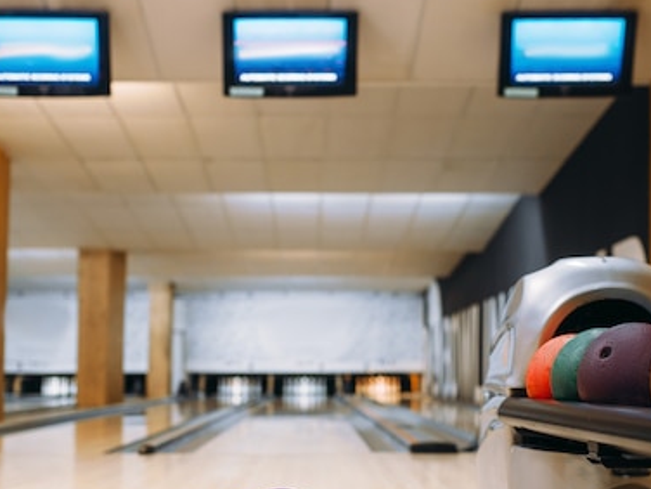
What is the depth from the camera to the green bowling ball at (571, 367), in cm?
189.4
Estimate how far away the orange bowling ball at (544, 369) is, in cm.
208.0
